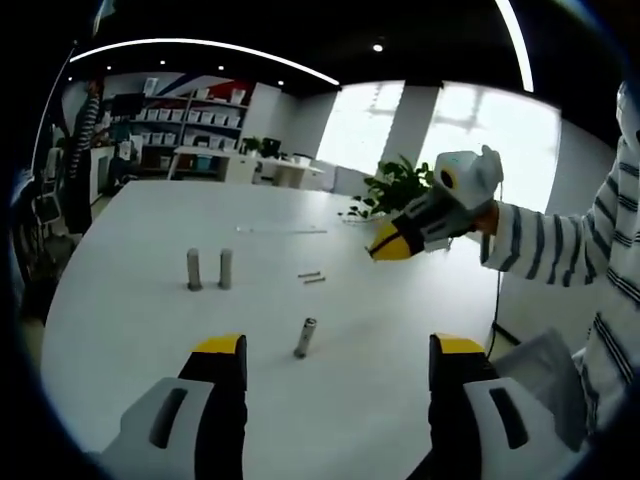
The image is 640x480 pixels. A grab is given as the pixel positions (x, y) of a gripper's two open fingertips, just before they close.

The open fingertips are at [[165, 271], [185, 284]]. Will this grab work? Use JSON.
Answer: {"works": false, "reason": "misses"}

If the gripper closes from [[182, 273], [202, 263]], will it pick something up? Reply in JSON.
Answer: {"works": true}

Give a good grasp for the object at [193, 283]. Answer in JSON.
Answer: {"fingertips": [[181, 269], [205, 268]]}

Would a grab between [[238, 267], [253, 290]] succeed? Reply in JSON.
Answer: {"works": false, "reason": "finger_hits_object"}

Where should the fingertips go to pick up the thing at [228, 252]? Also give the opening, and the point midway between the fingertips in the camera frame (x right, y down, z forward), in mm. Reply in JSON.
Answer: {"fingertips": [[213, 267], [238, 269]], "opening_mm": 41, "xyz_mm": [-172, 38, 303]}

